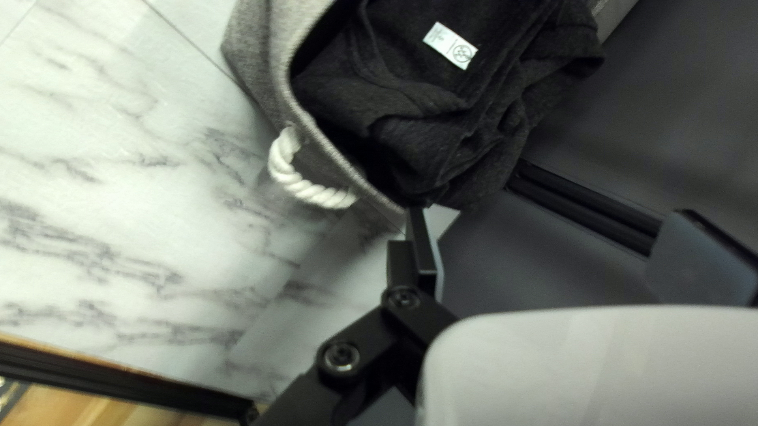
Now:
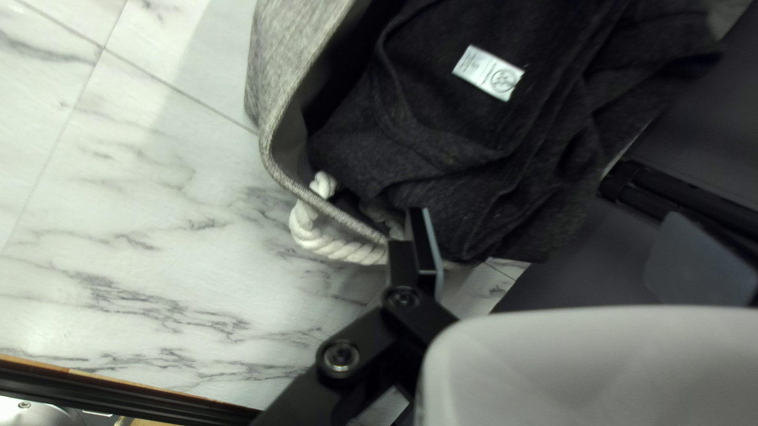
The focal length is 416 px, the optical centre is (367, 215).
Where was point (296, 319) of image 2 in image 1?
[231, 275]
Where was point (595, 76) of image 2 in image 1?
[526, 62]
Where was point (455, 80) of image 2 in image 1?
[425, 47]
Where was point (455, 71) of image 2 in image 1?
[425, 40]
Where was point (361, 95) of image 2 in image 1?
[339, 51]
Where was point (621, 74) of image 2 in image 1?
[542, 63]
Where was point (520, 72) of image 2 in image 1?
[475, 49]
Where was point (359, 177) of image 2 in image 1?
[355, 108]
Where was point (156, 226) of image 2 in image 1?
[103, 155]
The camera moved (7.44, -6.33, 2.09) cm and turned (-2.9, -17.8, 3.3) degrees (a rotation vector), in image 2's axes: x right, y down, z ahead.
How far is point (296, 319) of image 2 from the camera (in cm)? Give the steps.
Match in image 1: (231, 275)
Lens distortion: small
With the camera's turn undone = (231, 275) rotated by (2.9, 17.8, -3.3) degrees = (368, 255)
Shift in x = 368 - 296 = 72 px
Pixels from centre = 368 - 367 = 1 px
Depth = (focal length * move right - pixels from centre * move ahead) / shift = (416 * 7.44 - 1 * 2.09) / 72 = (3095.04 - 2.09) / 72 = 3092.95 / 72 = 43.0 cm
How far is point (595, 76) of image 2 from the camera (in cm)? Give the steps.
Match in image 1: (526, 62)
Lens distortion: small
With the camera's turn undone = (526, 62) rotated by (2.9, 17.8, -3.3) degrees = (694, -11)
Shift in x = 694 - 595 = 99 px
Pixels from centre = 694 - 367 = 327 px
Depth = (focal length * move right - pixels from centre * move ahead) / shift = (416 * 7.44 - 327 * 2.09) / 99 = (3095.04 - 683.43) / 99 = 2411.61 / 99 = 24.4 cm
